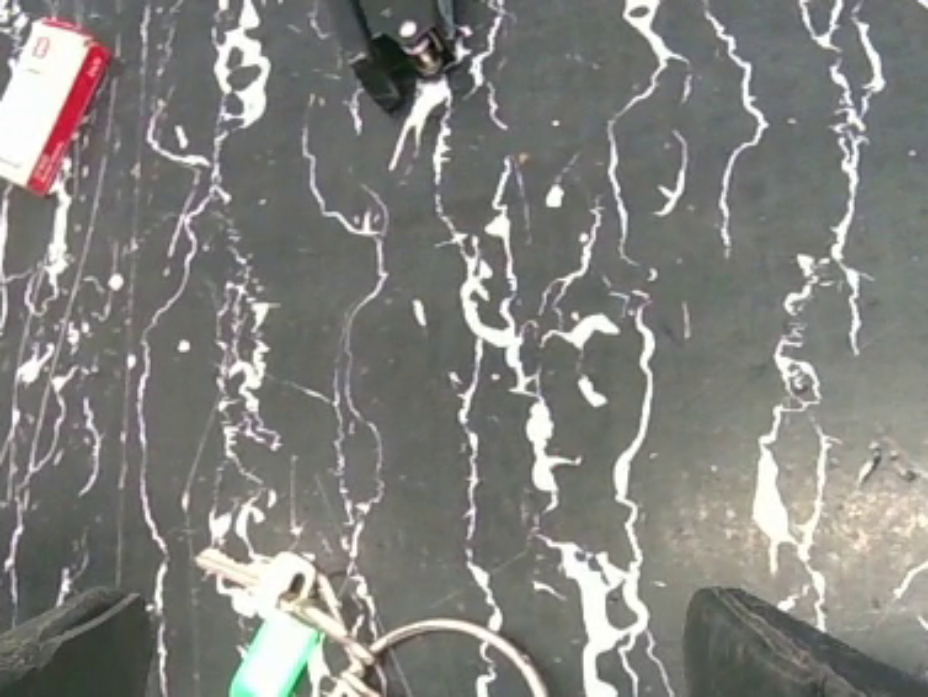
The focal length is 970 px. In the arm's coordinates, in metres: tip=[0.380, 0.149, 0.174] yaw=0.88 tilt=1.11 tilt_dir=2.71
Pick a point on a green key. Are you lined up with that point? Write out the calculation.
Green key: pixel (279, 653)
Spot straight below the gripper: (647, 614)
Error right in the image ≈ -0.130 m
Error up in the image ≈ -0.012 m
Image right, in the arm's axes = (cos(yaw), sin(yaw)) = (cos(0.88), sin(0.88)) = (0.637, 0.771)
Image up, in the arm's axes = (-sin(yaw), cos(yaw)) = (-0.771, 0.637)
Move = error right × image right + error up × image up = -0.130 × (0.637, 0.771) + (-0.012) × (-0.771, 0.637) = (-0.074, -0.108) m
New position = tip + move = (0.380, 0.149) + (-0.074, -0.108) = (0.306, 0.041) m
Distance to move = √((-0.074)² + (-0.108)²) = 0.131 m
Lined up (within 0.02 m)? 0.131 ≥ 0.02, so no
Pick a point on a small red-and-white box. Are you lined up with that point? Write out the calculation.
Small red-and-white box: pixel (55, 77)
Spot straight below the gripper: (647, 614)
Error right in the image ≈ -0.241 m
Error up in the image ≈ 0.232 m
Image right, in the arm's axes = (cos(yaw), sin(yaw)) = (cos(0.88), sin(0.88)) = (0.637, 0.771)
Image up, in the arm's axes = (-sin(yaw), cos(yaw)) = (-0.771, 0.637)
Move = error right × image right + error up × image up = -0.241 × (0.637, 0.771) + 0.232 × (-0.771, 0.637) = (-0.332, -0.038) m
New position = tip + move = (0.380, 0.149) + (-0.332, -0.038) = (0.048, 0.111) m
Distance to move = √((-0.332)² + (-0.038)²) = 0.334 m
Lined up (within 0.02 m)? 0.334 ≥ 0.02, so no
